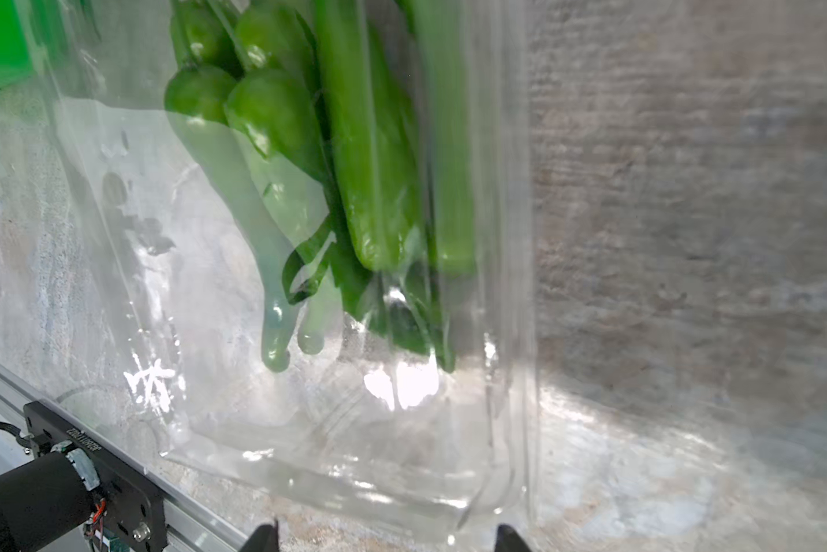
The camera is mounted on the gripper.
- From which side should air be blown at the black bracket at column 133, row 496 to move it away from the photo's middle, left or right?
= right
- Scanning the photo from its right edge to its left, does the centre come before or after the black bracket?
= before
